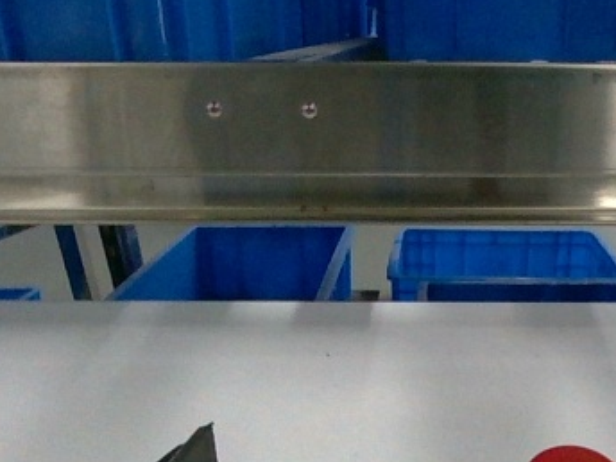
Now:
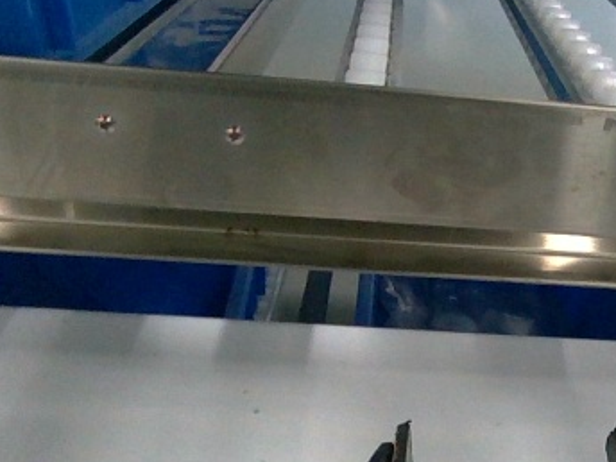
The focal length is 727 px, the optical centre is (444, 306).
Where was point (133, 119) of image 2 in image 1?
[234, 102]
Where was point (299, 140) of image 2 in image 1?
[359, 110]
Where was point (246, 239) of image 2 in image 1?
[323, 205]
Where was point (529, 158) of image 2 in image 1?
[538, 111]
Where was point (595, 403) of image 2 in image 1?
out of view
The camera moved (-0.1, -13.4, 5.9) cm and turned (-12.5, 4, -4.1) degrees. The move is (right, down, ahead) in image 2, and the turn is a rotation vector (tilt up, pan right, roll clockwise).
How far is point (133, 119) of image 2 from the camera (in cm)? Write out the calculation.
Match in image 1: (234, 102)
Lens distortion: small
Corrected for the turn = (234, 102) rotated by (12.5, -4, 4.1) degrees = (178, -110)
Parallax in y = -110 − 119 = -229 px
Pixels from centre = -110 − 306 = -416 px
Depth = (focal length × move down − pixels from centre × move ahead) / parallax = (727 × (-13.4) − (-416) × 5.9) / (-229) = (-9741.8 − (-2454.4)) / (-229) = -7287.4 / (-229) = 31.8 cm
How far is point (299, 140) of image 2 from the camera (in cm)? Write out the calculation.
Match in image 1: (359, 110)
Lens distortion: small
Corrected for the turn = (359, 110) rotated by (12.5, -4, 4.1) degrees = (319, -85)
Parallax in y = -85 − 140 = -225 px
Pixels from centre = -85 − 306 = -391 px
Depth = (focal length × move down − pixels from centre × move ahead) / parallax = (727 × (-13.4) − (-391) × 5.9) / (-225) = (-9741.8 − (-2306.9)) / (-225) = -7434.9 / (-225) = 33.0 cm
